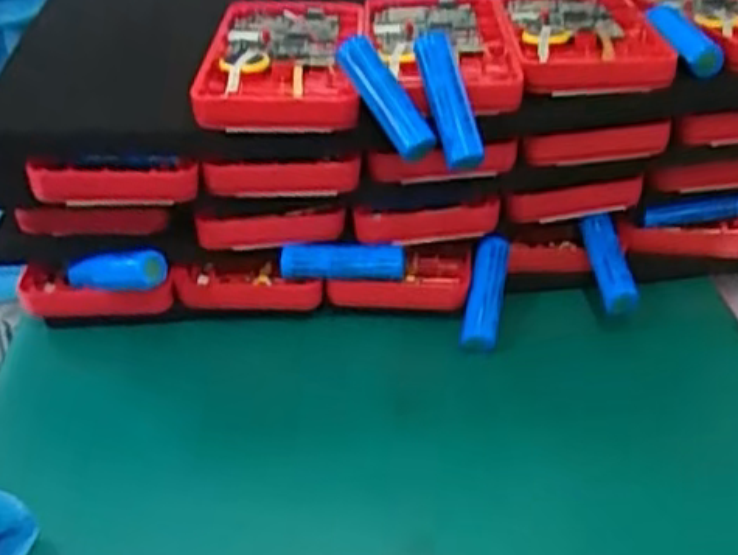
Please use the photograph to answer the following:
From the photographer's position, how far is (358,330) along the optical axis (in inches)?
16.55

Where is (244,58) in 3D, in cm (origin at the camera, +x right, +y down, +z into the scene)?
(-5.1, -8.9, 39.9)

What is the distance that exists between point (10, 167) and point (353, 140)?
0.127m

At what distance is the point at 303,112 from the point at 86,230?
11.1 centimetres

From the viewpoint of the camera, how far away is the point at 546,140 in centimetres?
38.6

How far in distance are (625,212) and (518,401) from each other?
102mm

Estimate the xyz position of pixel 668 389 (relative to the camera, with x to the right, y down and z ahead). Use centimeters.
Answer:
(11.8, 4.4, 37.9)

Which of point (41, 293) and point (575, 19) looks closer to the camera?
point (41, 293)

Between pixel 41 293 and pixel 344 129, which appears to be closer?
pixel 344 129

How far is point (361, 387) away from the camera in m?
0.411

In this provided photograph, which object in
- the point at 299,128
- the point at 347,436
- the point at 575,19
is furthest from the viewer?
the point at 575,19

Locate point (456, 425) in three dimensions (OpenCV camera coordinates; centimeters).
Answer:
(3.5, 6.0, 39.7)

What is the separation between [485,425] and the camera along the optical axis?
391 mm

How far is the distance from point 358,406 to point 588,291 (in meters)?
0.121

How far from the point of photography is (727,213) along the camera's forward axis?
17.50 inches

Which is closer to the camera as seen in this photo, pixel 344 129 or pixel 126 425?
pixel 344 129

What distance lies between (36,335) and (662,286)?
27.7cm

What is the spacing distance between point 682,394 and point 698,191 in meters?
0.102

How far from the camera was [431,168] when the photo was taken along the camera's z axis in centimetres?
38.8

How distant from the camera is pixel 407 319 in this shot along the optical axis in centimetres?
41.6

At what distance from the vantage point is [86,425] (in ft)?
1.361

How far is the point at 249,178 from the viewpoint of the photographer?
38.1 cm

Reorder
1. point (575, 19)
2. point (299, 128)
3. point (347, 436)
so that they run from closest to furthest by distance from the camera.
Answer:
point (299, 128) < point (347, 436) < point (575, 19)
